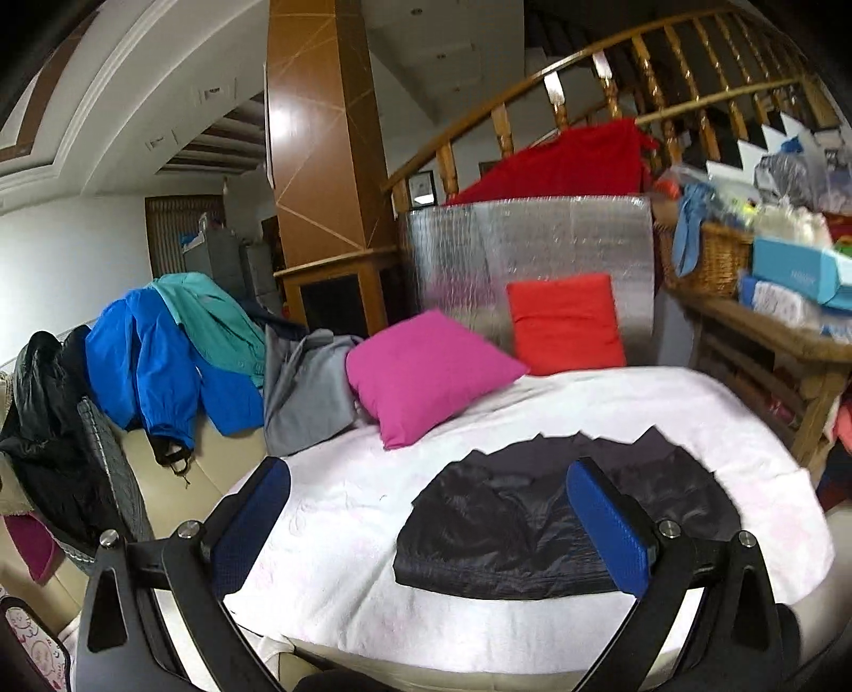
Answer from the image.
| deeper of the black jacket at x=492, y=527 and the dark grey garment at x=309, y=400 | the dark grey garment |
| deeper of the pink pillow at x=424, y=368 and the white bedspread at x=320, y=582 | the pink pillow |
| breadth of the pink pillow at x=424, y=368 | 35.9 cm |
